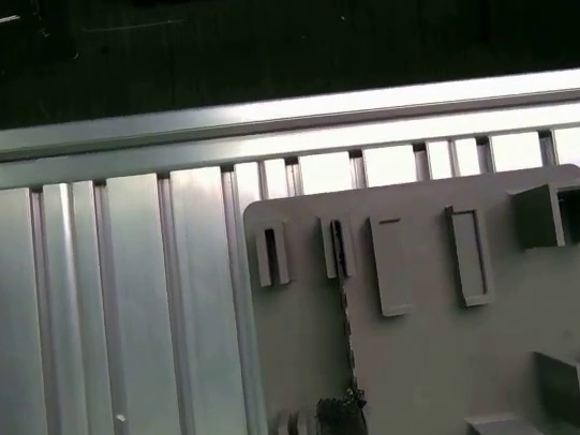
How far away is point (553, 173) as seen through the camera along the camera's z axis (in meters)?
0.251

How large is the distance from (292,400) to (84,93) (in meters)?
1.097

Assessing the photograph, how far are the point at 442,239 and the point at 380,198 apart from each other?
0.044m

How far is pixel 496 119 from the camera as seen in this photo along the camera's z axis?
0.853 feet

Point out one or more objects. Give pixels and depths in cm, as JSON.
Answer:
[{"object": "grey holder plate", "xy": [428, 349], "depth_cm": 24.2}, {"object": "ribbed tabletop", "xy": [129, 329], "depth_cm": 25.6}]

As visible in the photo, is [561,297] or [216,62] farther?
[216,62]

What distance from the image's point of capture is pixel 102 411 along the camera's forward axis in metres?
0.253

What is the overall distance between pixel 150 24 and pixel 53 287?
1.036 meters

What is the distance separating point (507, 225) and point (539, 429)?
0.398 feet

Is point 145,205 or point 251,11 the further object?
point 251,11

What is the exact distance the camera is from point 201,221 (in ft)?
0.856

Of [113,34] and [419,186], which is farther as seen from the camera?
[113,34]

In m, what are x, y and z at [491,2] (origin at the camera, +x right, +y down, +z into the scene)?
(0.530, -0.565, 1.111)

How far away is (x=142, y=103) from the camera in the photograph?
1.103 meters

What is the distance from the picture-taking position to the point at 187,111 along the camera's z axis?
266 millimetres

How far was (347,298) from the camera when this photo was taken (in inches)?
9.72

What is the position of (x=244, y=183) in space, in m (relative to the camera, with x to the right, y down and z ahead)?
(-0.027, -0.020, 0.262)

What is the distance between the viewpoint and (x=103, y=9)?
3.701 feet
